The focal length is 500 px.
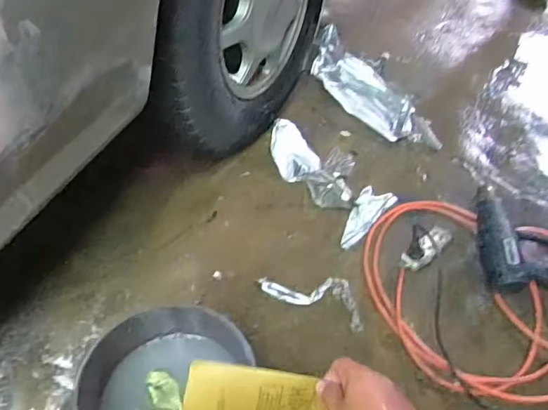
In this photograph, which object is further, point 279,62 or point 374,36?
point 374,36

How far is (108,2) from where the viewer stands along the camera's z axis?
56.7 centimetres

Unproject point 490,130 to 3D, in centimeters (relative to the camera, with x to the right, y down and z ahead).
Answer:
(53.5, -18.3, 123.0)

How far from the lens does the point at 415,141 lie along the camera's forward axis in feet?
3.907

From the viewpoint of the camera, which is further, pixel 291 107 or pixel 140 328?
pixel 291 107

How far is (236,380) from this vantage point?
1.719ft

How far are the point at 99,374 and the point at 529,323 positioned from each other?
76.0cm

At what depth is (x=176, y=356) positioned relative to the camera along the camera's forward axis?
0.715 m

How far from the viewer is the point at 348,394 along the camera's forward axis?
467 millimetres

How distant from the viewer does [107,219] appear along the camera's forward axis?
102.1 centimetres

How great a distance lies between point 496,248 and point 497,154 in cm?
31.9

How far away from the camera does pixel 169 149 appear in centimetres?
109.4

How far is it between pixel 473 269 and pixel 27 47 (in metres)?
0.853

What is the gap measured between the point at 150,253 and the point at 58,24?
1.872 ft

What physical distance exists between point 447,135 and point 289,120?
420 mm

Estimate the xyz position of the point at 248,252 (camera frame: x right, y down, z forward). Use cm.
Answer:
(-5.4, 10.0, 104.5)

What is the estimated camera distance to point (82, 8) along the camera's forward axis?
1.761 feet

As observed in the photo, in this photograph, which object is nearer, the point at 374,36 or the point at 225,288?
the point at 225,288

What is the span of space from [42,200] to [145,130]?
44.2 cm

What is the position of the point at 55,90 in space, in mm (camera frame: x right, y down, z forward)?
(-246, -129, 559)

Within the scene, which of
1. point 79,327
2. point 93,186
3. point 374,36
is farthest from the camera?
point 374,36

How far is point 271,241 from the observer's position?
41.79 inches

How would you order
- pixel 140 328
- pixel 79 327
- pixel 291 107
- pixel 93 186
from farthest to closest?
pixel 291 107 → pixel 93 186 → pixel 79 327 → pixel 140 328
